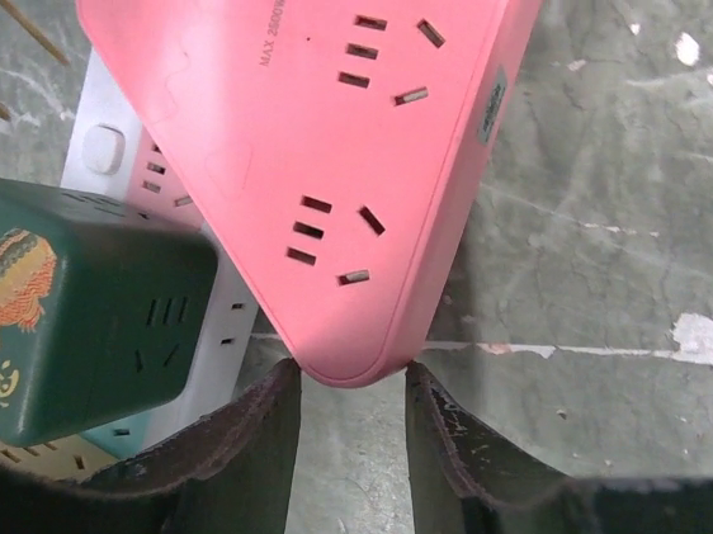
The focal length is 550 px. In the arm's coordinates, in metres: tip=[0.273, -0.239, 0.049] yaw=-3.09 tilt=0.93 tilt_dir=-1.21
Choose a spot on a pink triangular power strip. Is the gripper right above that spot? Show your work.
Pink triangular power strip: pixel (317, 104)
Going straight down, the gripper lands at: (351, 372)
Offset right in the image ≈ 0.002 m
Offset up in the image ≈ 0.065 m
Image right, in the arm's axes = (cos(yaw), sin(yaw)) = (cos(-3.09), sin(-3.09)) = (-0.999, -0.052)
Image up, in the arm's axes = (-sin(yaw), cos(yaw)) = (0.052, -0.999)
Move = offset right * image right + offset up * image up = 0.002 * (-0.999, -0.052) + 0.065 * (0.052, -0.999) = (0.001, -0.065) m
New position = tip + move = (0.273, -0.239) + (0.001, -0.065) = (0.274, -0.304) m
Distance to move = sqrt(0.001^2 + (-0.065)^2) = 0.065 m
Lined up (within 0.02 m)? 0.065 >= 0.02, so no
